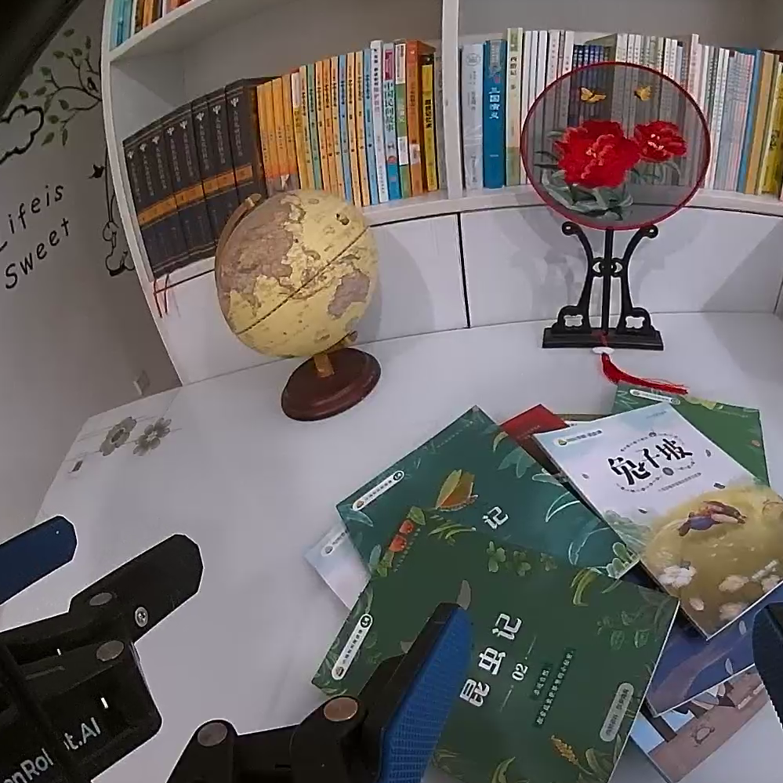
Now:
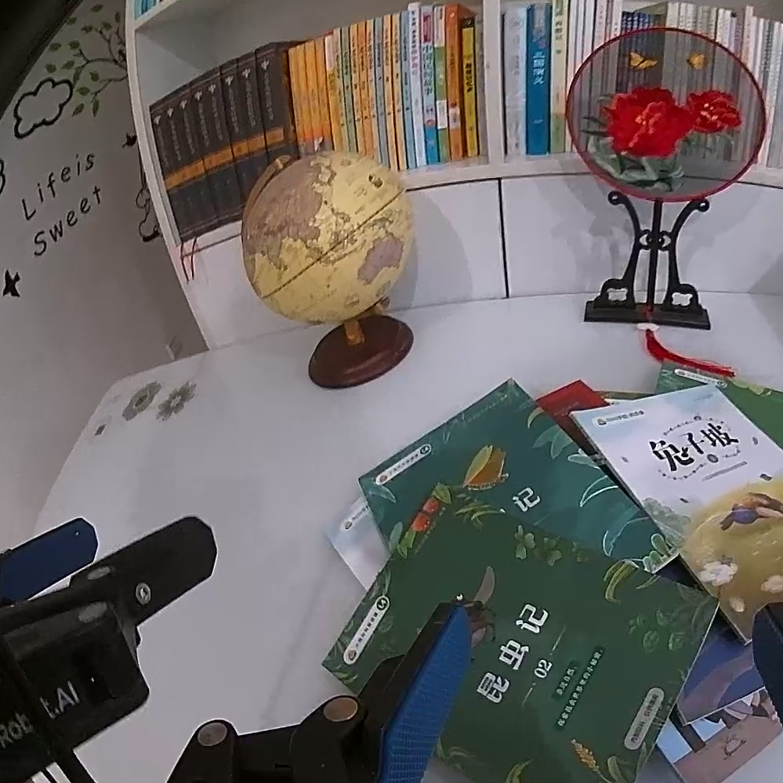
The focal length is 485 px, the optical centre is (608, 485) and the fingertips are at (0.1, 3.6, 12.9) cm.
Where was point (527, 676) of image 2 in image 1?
[505, 680]
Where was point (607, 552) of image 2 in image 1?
[572, 561]
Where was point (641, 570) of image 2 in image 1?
[605, 576]
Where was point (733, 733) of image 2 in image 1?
[701, 722]
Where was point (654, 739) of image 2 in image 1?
[628, 731]
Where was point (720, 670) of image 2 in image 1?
[685, 665]
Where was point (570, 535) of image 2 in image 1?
[538, 548]
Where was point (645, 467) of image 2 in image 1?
[604, 482]
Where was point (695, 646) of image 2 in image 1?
[659, 643]
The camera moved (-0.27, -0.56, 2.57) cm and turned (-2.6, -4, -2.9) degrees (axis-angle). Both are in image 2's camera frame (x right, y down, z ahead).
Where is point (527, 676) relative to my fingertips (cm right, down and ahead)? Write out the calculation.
Match in image 1: (505, 680)
Lens distortion: too large to triangulate
Depth ~ 26.2 cm
Right of the camera ~ -4.7 cm
Down from the camera ~ 11.0 cm
From the fingertips = (right, down, depth) - fingertips = (-4.7, 11.0, 26.2) - (0.1, 3.6, 12.9) = (-4.8, 7.4, 13.3) cm
Would the fingertips close on that exact spot? no
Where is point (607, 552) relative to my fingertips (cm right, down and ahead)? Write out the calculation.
Match in image 1: (572, 561)
Lens distortion: too large to triangulate
Depth ~ 30.7 cm
Right of the camera = (x - centre x) * depth / focal length = (607 - 608) * 30.7 / 485 = -0.1 cm
Down from the camera = (y - centre y) * depth / focal length = (552 - 485) * 30.7 / 485 = 4.2 cm
From the fingertips = (right, down, depth) - fingertips = (-0.1, 4.2, 30.7) - (0.1, 3.6, 12.9) = (-0.2, 0.6, 17.8) cm
Would the fingertips close on that exact spot? no
